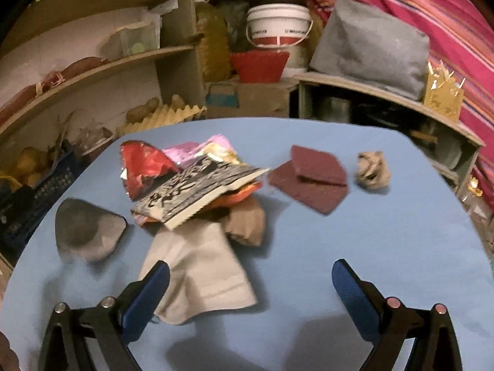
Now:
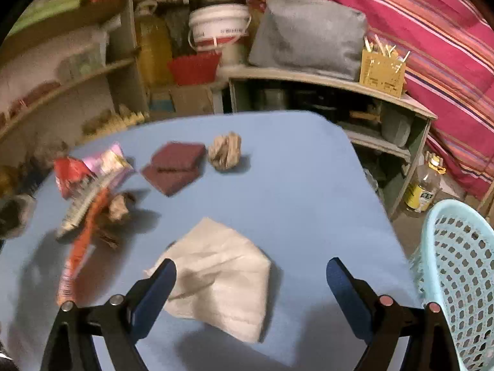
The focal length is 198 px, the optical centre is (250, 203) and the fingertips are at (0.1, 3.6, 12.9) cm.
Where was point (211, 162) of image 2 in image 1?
[357, 179]
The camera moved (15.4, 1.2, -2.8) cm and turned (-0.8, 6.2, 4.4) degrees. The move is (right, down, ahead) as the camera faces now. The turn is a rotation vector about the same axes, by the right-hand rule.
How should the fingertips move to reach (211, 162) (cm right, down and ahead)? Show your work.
Match in image 1: (357, 179)
Lens distortion: too large to triangulate
Depth by eye ≈ 24.2 cm
Right of the camera = (x - centre x) × depth / focal length = (211 - 250) × 24.2 / 198 = -4.8 cm
Down from the camera = (y - centre y) × depth / focal length = (162 - 203) × 24.2 / 198 = -5.0 cm
Offset = (right, down, depth) - fingertips = (-4.8, -5.0, 24.2) - (0.1, 3.6, 12.9) = (-4.9, -8.6, 11.3) cm
If I closed now, would that point be between the fingertips? no
